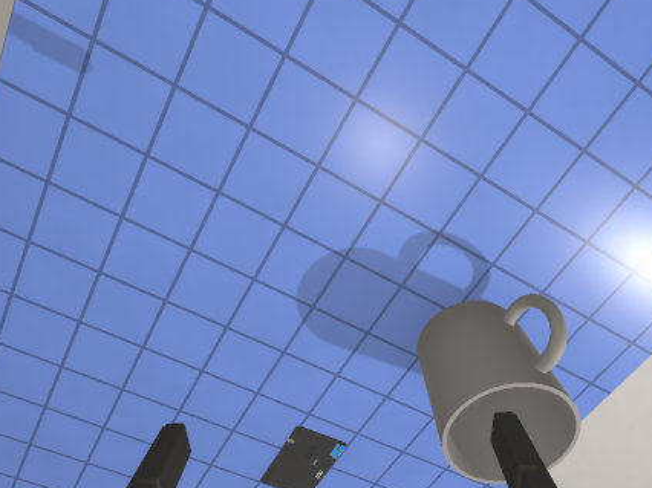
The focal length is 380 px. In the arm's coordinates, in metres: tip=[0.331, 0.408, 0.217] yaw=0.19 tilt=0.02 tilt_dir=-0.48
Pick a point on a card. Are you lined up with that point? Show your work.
Card: at (303, 461)
Going straight down, the gripper lands at: (341, 226)
Gap right in the image ≈ -0.048 m
Gap up in the image ≈ -0.246 m
Image right, in the arm's axes = (cos(yaw), sin(yaw)) = (cos(0.19), sin(0.19)) = (0.982, 0.189)
Image up, in the arm's axes = (-sin(yaw), cos(yaw)) = (-0.189, 0.982)
Move = gap right × image right + gap up × image up = -0.048 × (0.982, 0.189) + (-0.246) × (-0.189, 0.982) = (-0.001, -0.251) m
Goal = tip + move = (0.331, 0.408) + (-0.001, -0.251) = (0.330, 0.157) m
Length of the move = √((-0.001)² + (-0.251)²) = 0.251 m
Lined up (within 0.02 m)? 0.251 ≥ 0.02, so no
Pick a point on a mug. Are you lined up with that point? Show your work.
Mug: at (484, 363)
Going straight down, the gripper lands at: (341, 226)
Gap right in the image ≈ 0.091 m
Gap up in the image ≈ -0.073 m
Image right, in the arm's axes = (cos(yaw), sin(yaw)) = (cos(0.19), sin(0.19)) = (0.982, 0.189)
Image up, in the arm's axes = (-sin(yaw), cos(yaw)) = (-0.189, 0.982)
Move = gap right × image right + gap up × image up = 0.091 × (0.982, 0.189) + (-0.073) × (-0.189, 0.982) = (0.103, -0.054) m
Goal = tip + move = (0.331, 0.408) + (0.103, -0.054) = (0.434, 0.354) m
Length of the move = √(0.103² + (-0.054)²) = 0.116 m
Lined up (within 0.02 m)? 0.116 ≥ 0.02, so no
